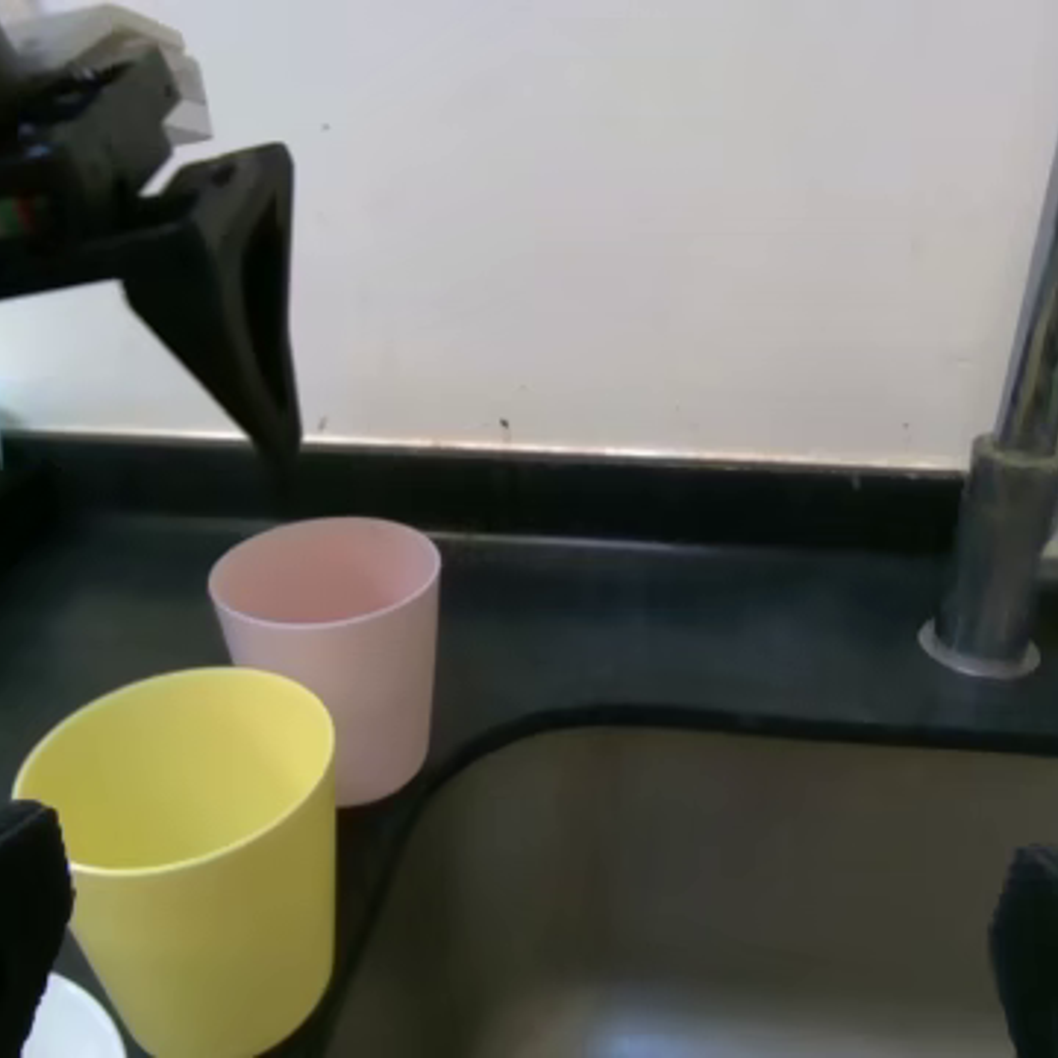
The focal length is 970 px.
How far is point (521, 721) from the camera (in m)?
0.381
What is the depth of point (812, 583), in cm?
46.6
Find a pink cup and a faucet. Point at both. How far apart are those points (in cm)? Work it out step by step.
Pink cup: pixel (333, 653), depth ≈ 30.0 cm
Faucet: pixel (1050, 327), depth ≈ 35.1 cm
Difference across the image ≈ 27.6 cm
Depth difference = 35.1 - 30.0 = 5.1 cm
Total distance = sqrt(difference across the image^2 + depth difference^2) = sqrt(27.6^2 + 5.1^2) = 28.1 cm
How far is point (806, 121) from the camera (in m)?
0.420
